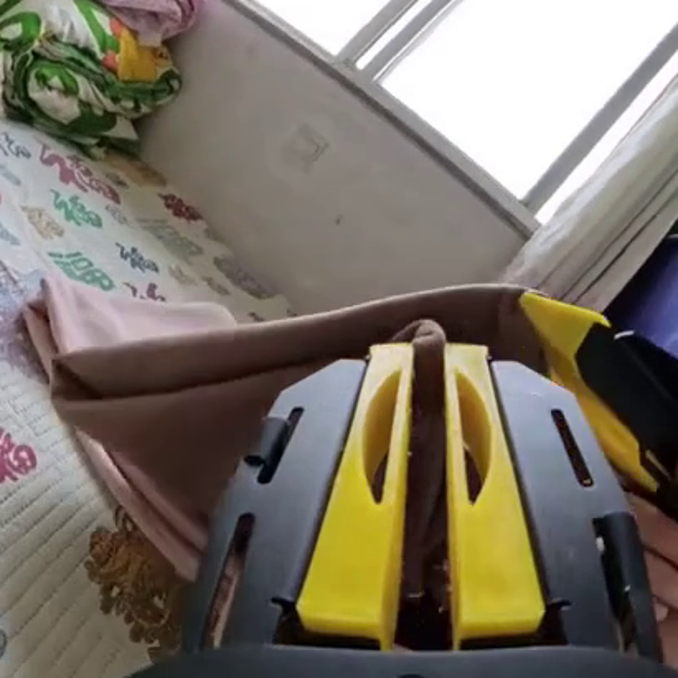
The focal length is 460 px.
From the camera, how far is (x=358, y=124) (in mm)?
1557

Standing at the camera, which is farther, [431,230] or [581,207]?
[431,230]

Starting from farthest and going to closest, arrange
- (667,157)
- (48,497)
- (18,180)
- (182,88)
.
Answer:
(182,88), (667,157), (18,180), (48,497)

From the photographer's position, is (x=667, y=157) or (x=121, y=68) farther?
(x=121, y=68)

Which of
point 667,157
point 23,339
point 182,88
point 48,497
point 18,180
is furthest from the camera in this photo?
point 182,88

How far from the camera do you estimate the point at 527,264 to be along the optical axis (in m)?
1.274

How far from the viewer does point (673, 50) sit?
4.929ft

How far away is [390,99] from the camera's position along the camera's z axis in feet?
5.160

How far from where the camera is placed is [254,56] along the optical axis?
1591 millimetres

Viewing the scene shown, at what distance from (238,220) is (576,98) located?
4.950ft

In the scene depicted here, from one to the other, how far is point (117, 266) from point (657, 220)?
1.468m

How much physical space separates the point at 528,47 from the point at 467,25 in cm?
28.8

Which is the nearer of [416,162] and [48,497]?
[48,497]

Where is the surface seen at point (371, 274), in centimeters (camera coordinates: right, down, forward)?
(11.3, -22.5, 161.0)

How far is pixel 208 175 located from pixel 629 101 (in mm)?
1801

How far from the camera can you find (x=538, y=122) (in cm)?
171.7

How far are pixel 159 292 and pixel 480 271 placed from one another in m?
1.029

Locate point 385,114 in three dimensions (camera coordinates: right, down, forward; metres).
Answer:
(0.147, -0.815, 1.566)

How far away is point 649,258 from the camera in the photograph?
116.7 cm

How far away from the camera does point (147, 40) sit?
56.37 inches

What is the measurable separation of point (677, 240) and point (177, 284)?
4.442 feet

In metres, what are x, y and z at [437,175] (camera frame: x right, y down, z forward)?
(0.332, -0.569, 1.522)

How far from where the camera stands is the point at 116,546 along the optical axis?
1.374ft
